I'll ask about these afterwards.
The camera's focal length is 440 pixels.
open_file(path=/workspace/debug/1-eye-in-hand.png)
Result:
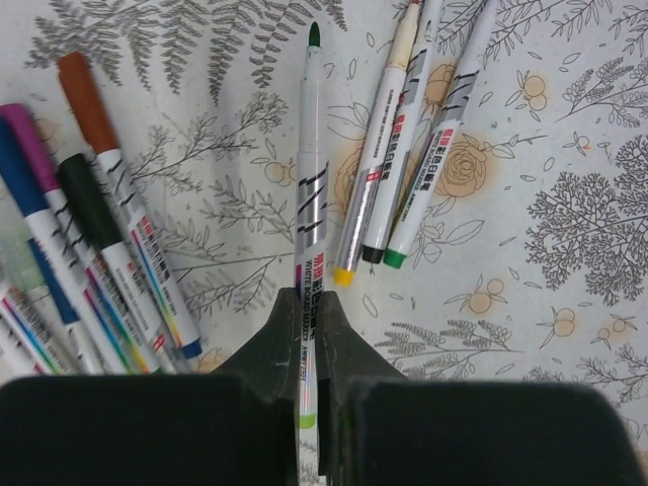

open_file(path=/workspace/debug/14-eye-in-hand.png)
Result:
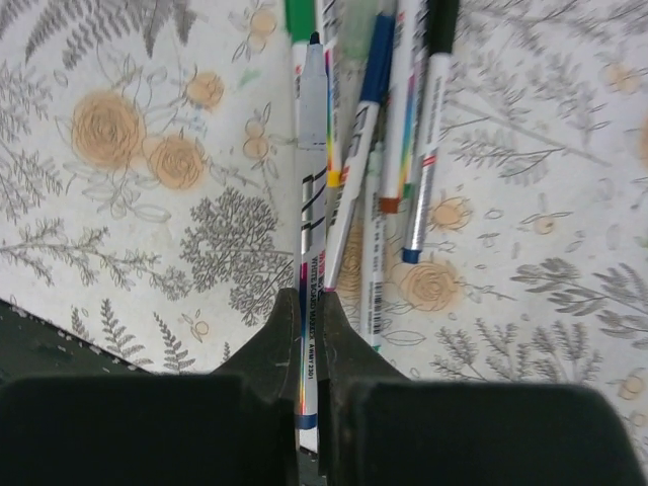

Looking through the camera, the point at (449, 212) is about nine inches away.
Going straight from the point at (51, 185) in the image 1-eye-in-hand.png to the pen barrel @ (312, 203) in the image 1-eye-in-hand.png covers five inches.
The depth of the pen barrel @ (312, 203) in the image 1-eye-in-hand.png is five inches.
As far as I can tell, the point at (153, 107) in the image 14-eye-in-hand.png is nine inches from the camera.
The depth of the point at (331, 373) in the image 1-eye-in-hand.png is three inches.
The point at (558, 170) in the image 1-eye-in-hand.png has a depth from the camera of eight inches.
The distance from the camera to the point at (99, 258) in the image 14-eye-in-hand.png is nine inches.
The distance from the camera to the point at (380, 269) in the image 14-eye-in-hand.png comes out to nine inches.
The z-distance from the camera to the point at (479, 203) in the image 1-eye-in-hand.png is eight inches.
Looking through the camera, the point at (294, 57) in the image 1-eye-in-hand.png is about eight inches away.
